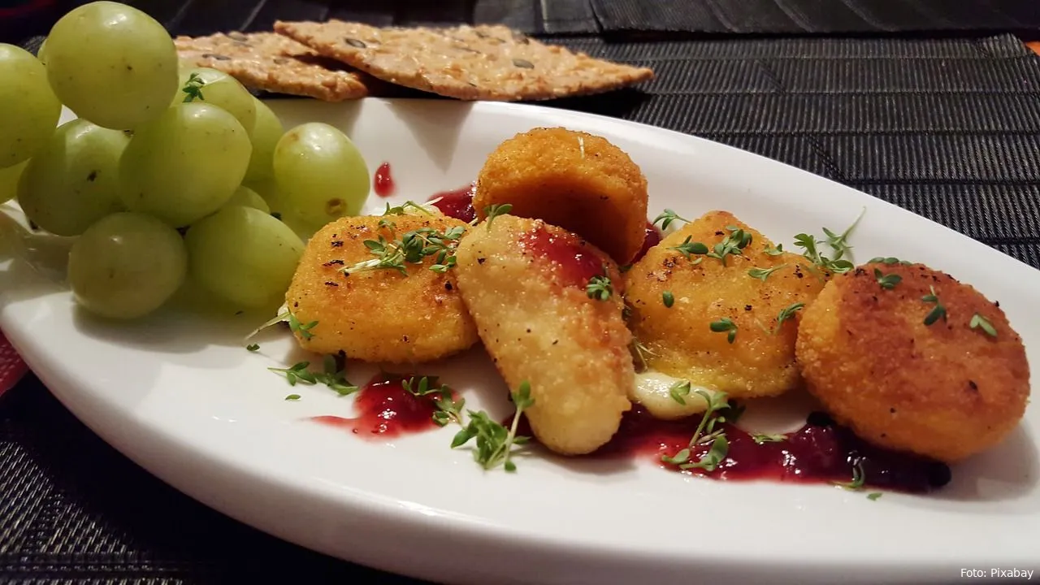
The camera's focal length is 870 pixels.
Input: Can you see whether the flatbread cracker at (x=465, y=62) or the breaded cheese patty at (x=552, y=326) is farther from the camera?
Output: The flatbread cracker
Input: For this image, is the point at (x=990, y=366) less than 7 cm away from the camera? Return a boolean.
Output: False
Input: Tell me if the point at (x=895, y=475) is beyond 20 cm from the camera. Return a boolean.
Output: False
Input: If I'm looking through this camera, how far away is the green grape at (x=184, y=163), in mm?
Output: 159 mm
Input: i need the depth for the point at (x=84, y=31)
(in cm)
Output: 15.2 cm
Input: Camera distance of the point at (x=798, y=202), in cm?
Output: 19.2 cm
